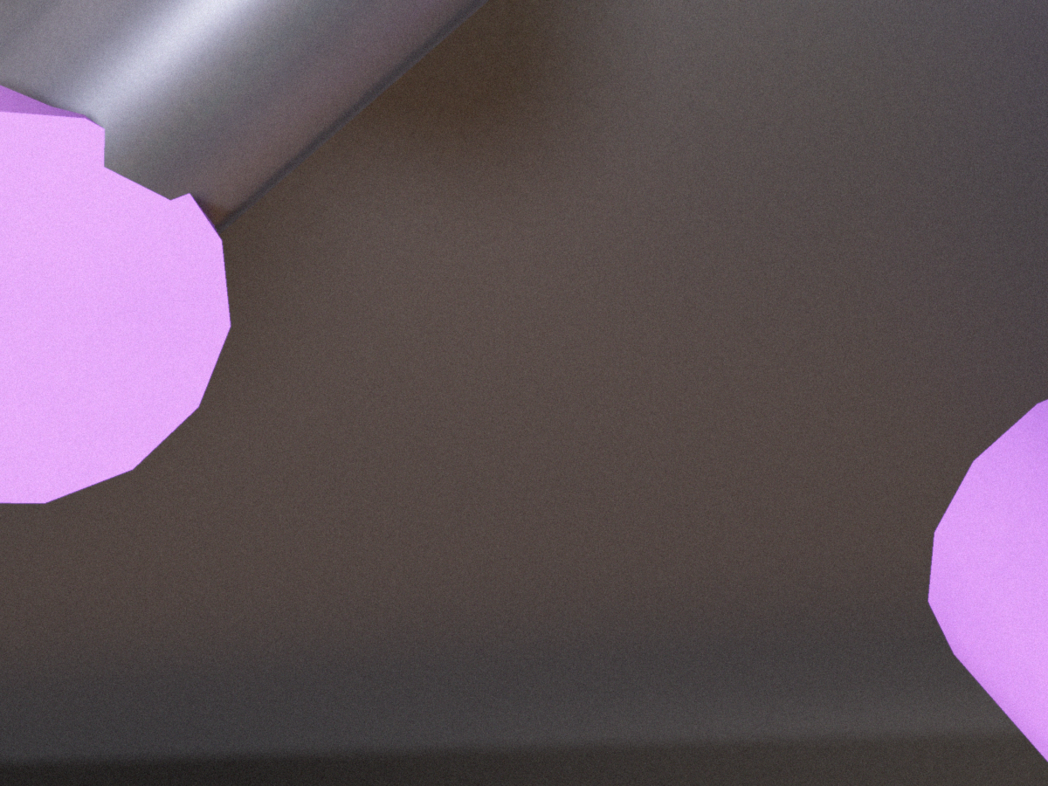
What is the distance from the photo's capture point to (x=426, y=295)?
52.6 cm

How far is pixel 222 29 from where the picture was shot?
0.954 feet

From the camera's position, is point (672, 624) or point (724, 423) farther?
point (672, 624)

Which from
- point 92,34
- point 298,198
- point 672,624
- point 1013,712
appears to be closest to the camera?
point 92,34

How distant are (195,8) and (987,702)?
362mm

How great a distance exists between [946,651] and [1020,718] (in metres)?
0.214

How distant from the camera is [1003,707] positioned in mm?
360

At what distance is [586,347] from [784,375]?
0.052m

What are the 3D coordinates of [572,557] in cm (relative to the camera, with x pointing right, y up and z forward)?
(1.4, -4.7, 57.0)

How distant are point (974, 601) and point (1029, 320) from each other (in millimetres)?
158

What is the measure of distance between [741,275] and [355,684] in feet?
0.647

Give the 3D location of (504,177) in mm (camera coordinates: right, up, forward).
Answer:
(-5, 54, 500)

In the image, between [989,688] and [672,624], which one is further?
[672,624]

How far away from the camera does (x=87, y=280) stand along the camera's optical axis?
31.1 cm

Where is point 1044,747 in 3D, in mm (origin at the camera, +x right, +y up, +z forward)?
(90, -61, 345)

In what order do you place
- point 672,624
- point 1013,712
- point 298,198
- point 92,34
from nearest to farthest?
point 92,34, point 1013,712, point 298,198, point 672,624

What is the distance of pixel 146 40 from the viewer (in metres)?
0.294

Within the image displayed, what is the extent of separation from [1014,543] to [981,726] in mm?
247

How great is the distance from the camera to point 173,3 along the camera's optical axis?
0.290 meters

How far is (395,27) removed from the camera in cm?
29.5

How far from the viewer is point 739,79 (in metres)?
0.471

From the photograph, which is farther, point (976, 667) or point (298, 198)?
point (298, 198)

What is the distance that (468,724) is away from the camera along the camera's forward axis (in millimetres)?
618
